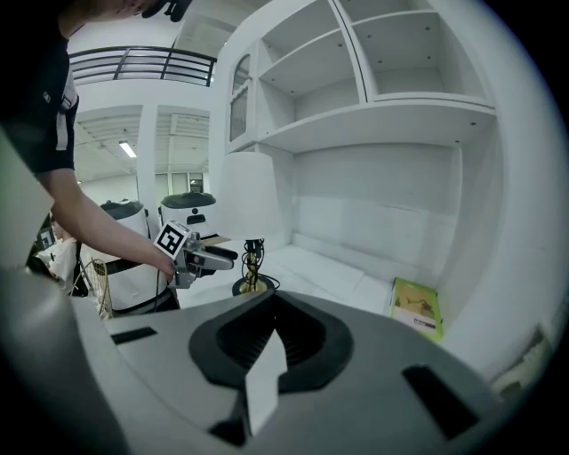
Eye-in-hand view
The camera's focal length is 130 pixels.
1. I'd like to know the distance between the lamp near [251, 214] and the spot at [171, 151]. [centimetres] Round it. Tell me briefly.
They're about 386 centimeters apart.
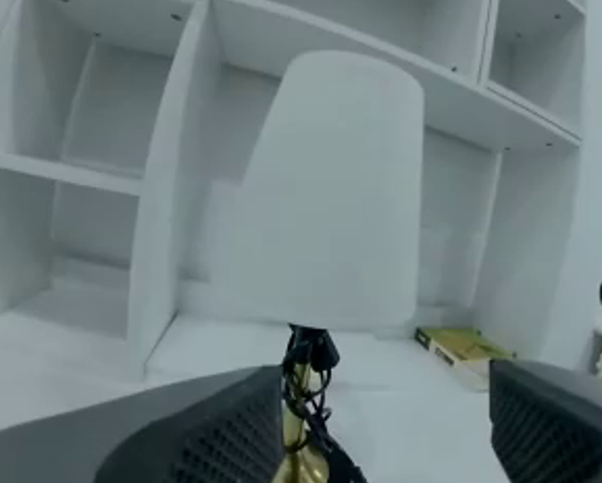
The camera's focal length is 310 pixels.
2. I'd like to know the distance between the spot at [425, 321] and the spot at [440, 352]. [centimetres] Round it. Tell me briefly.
They're about 11 centimeters apart.
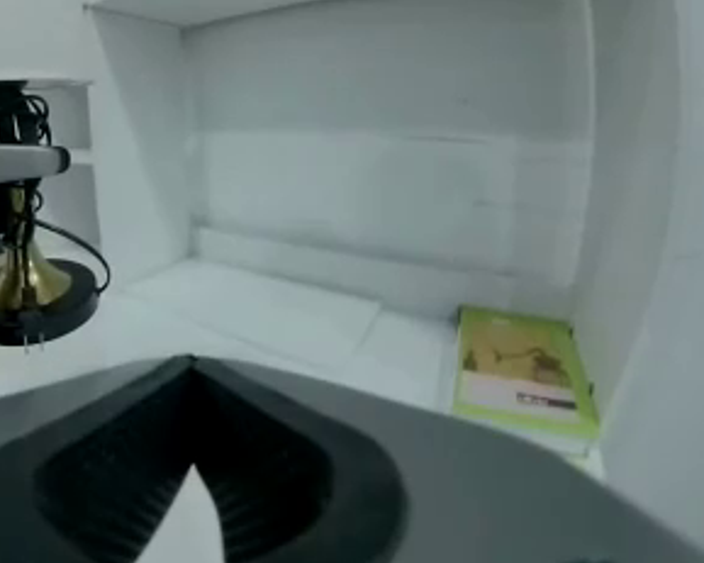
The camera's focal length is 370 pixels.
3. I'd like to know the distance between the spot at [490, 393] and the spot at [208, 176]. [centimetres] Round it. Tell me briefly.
They're about 60 centimeters apart.
